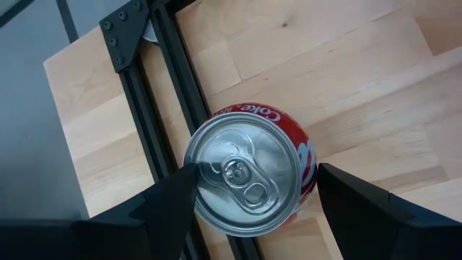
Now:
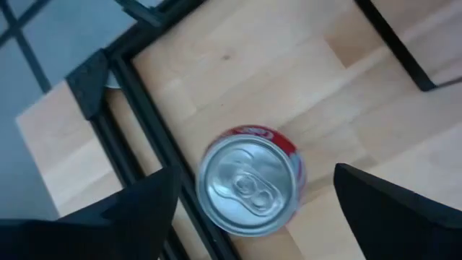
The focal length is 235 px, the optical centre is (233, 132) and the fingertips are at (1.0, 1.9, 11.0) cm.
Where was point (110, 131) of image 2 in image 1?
[140, 88]
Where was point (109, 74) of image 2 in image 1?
[148, 24]
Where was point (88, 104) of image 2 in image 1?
[120, 55]
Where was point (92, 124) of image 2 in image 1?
[121, 78]
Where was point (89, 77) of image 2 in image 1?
[125, 25]
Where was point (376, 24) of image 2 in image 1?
out of view
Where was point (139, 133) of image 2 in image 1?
[172, 97]
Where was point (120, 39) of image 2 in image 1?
out of view
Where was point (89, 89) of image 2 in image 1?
[123, 38]
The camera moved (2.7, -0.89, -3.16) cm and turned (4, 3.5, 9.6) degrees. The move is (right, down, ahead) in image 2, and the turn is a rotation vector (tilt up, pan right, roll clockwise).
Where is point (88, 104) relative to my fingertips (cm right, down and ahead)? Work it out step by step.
Same point in image 1: (120, 55)
Lens distortion: small
With the camera's turn undone = (120, 55) rotated by (-4, -3.5, -9.6) degrees = (94, 92)
Disparity in y = 92 - 104 = -12 px
Pixels from centre = 92 - 132 = -40 px
Depth = (focal length · move down - pixels from centre · move ahead) / disparity = (235 · (-0.89) - (-40) · (-3.16)) / (-12) = (-209.15 - 126.4) / (-12) = -335.55 / (-12) = 28.0 cm
Right of the camera ≈ -17.5 cm
Down from the camera ≈ -3.4 cm
Offset = (right, down, depth) - fingertips = (-17.5, -3.4, 28.0) - (1.0, 1.9, 11.0) = (-18.5, -5.3, 17.0) cm
Between the fingers? no
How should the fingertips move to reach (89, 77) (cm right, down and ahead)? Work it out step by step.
Same point in image 1: (125, 25)
Lens distortion: small
With the camera's turn undone = (125, 25) rotated by (-4, -3.5, -9.6) degrees = (95, 62)
Disparity in y = 62 - 77 = -15 px
Pixels from centre = 62 - 132 = -70 px
Depth = (focal length · move down - pixels from centre · move ahead) / disparity = (235 · (-0.89) - (-70) · (-3.16)) / (-15) = (-209.15 - 221.2) / (-15) = -430.35 / (-15) = 28.7 cm
Right of the camera ≈ -17.8 cm
Down from the camera ≈ -6.8 cm
Offset = (right, down, depth) - fingertips = (-17.8, -6.8, 28.7) - (1.0, 1.9, 11.0) = (-18.8, -8.7, 17.7) cm
Between the fingers? no
